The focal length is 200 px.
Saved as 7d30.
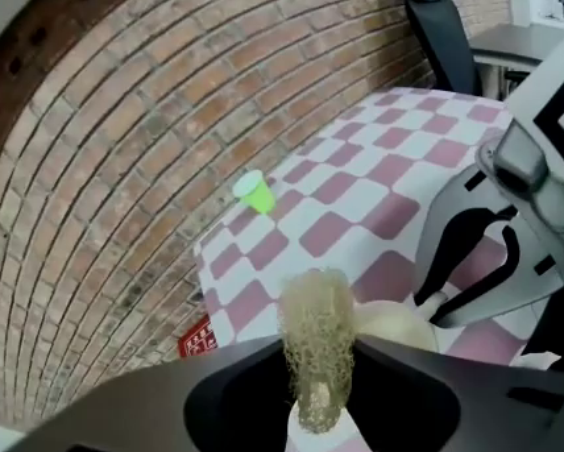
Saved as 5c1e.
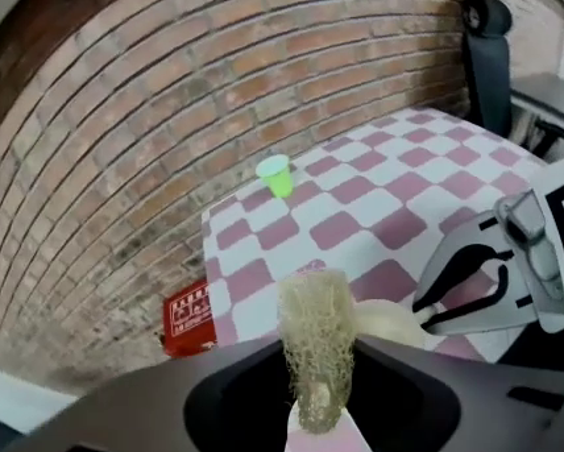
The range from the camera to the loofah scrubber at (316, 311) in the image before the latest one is 8.2 cm.
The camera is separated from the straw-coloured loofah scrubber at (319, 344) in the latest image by 7.5 cm.
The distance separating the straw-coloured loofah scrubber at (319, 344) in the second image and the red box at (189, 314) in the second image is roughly 71.5 cm.
